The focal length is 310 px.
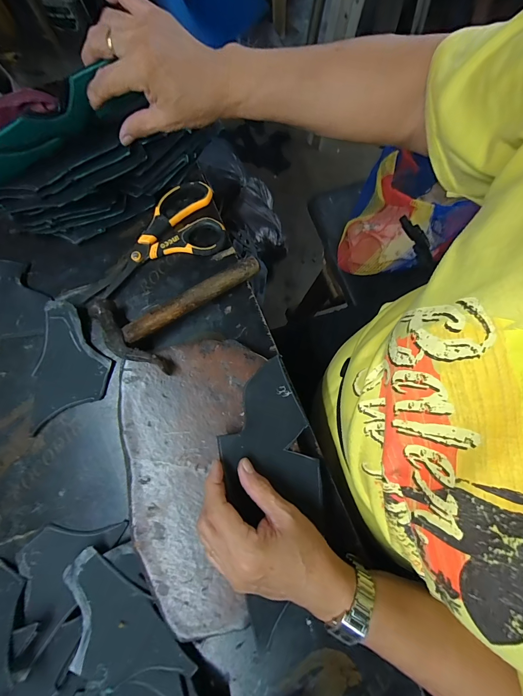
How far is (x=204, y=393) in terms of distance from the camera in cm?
32.4

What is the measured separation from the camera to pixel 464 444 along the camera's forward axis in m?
0.193

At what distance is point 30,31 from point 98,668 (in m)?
2.218

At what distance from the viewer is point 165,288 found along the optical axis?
1.205ft

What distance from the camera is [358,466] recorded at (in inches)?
11.74

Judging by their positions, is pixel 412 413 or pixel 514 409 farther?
pixel 412 413

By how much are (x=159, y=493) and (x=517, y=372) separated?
1.006 ft

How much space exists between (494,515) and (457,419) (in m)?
0.054

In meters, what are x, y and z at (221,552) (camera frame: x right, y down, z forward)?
(-0.032, 0.167, 0.252)

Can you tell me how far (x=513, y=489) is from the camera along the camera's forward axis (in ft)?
0.542

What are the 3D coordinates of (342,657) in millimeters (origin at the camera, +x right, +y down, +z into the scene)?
(77, 297, 296)

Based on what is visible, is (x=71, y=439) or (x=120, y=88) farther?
(x=71, y=439)

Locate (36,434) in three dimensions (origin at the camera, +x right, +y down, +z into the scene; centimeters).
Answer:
(-24.4, 9.4, 33.6)

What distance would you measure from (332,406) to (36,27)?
2.107m

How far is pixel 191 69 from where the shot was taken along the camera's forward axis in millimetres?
278

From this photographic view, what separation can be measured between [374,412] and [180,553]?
0.747 feet

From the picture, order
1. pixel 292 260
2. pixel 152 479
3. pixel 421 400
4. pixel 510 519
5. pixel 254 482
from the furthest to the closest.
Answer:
pixel 292 260, pixel 152 479, pixel 254 482, pixel 421 400, pixel 510 519

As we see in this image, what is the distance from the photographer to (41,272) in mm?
375

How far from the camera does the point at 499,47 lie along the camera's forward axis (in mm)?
200

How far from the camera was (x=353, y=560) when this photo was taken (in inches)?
11.62

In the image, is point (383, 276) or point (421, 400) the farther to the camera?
point (383, 276)

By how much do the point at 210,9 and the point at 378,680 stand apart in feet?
6.272

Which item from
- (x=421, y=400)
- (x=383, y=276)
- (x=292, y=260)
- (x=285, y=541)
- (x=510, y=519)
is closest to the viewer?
(x=510, y=519)
